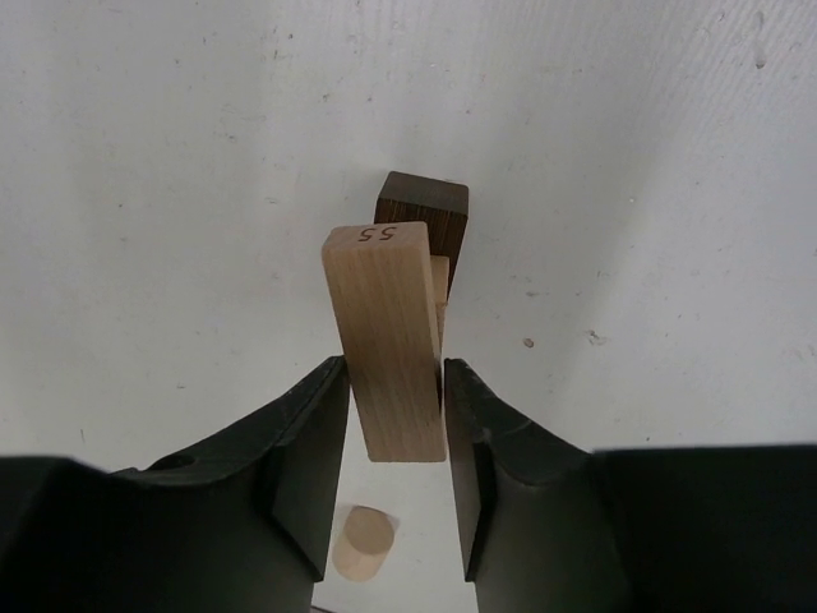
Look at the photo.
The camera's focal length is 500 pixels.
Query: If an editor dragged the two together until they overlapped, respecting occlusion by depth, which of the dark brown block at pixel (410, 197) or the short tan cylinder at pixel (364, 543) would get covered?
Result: the short tan cylinder
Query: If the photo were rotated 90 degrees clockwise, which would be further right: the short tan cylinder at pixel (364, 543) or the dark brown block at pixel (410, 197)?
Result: the dark brown block
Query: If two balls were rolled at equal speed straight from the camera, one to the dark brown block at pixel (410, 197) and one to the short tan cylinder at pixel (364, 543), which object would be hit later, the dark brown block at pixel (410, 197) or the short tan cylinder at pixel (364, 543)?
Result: the short tan cylinder
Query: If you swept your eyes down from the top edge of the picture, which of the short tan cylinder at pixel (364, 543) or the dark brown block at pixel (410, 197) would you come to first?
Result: the dark brown block
